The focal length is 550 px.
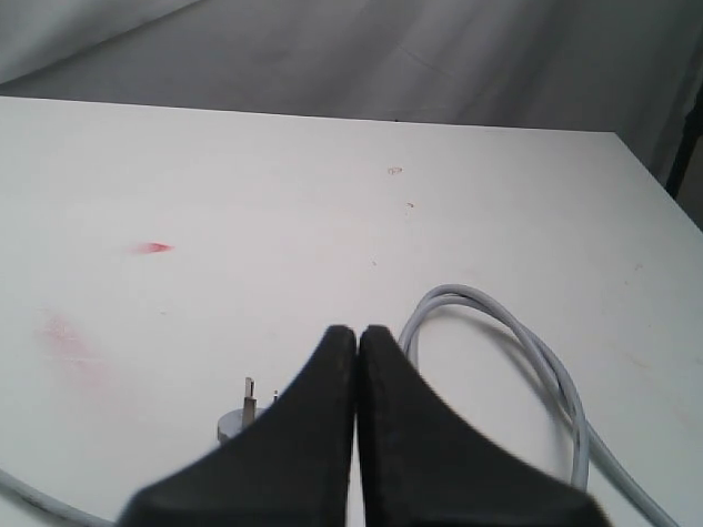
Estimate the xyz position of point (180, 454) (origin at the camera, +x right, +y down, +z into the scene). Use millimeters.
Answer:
(-90, 101, 296)

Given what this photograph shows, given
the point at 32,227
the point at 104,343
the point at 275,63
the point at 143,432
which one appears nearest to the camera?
the point at 143,432

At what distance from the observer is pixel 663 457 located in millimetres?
313

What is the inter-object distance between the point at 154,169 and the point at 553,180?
15.79 inches

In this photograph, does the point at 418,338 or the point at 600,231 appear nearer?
the point at 418,338

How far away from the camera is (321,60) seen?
90.2 centimetres

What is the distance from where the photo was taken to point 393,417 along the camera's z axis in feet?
0.26

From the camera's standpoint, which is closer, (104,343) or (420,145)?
(104,343)

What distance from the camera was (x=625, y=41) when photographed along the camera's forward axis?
2.989ft

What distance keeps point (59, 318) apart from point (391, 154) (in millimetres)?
360

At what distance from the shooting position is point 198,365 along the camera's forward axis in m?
0.34

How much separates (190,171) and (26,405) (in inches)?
11.06

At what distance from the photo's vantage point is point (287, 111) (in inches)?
37.39

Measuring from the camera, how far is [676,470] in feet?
1.01

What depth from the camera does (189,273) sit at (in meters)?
0.41

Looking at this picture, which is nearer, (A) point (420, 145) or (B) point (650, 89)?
(A) point (420, 145)

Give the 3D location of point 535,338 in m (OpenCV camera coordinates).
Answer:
(0.121, 0.050, 0.365)

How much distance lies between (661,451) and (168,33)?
0.86m

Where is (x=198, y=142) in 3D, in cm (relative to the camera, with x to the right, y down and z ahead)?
(-16.5, -13.0, 58.4)

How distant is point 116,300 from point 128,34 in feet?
2.13

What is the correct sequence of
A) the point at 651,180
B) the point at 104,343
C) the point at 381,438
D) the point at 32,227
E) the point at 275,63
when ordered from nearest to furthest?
the point at 381,438
the point at 104,343
the point at 32,227
the point at 651,180
the point at 275,63

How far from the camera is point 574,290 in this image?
0.42 meters

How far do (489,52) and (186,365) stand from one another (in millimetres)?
779
